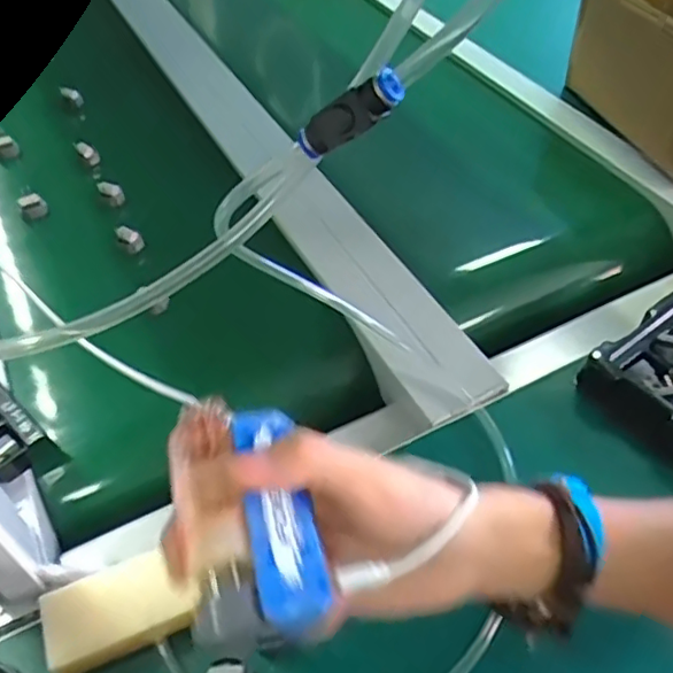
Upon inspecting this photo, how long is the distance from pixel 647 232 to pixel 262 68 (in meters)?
1.33

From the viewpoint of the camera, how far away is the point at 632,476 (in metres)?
0.50

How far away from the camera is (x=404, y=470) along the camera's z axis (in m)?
0.26

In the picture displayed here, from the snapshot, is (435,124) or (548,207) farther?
(435,124)

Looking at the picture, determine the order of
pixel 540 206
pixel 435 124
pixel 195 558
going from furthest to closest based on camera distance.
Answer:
pixel 435 124, pixel 540 206, pixel 195 558

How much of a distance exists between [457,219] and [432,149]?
0.364 ft

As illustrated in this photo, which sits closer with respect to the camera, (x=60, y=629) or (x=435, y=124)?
(x=60, y=629)

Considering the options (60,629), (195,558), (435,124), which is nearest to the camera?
(195,558)

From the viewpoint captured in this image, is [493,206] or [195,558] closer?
[195,558]

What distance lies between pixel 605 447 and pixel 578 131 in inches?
17.87

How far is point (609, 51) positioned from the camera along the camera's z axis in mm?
751

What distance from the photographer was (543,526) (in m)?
0.29

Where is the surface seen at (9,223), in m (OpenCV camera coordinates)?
(-0.363, -0.126, 0.735)

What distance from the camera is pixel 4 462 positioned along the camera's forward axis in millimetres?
501

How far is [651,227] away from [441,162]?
0.28 meters

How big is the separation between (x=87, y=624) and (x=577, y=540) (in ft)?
1.00

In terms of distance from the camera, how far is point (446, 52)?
95.7cm

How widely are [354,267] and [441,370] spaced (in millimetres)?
157

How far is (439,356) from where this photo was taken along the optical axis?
57.6 cm

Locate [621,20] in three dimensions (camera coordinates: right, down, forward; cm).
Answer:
(29.9, -33.1, 69.4)

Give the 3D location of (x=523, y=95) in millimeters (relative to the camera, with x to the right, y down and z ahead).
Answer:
(245, -316, 871)

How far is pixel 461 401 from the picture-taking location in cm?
55.0

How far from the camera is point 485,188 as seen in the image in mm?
848
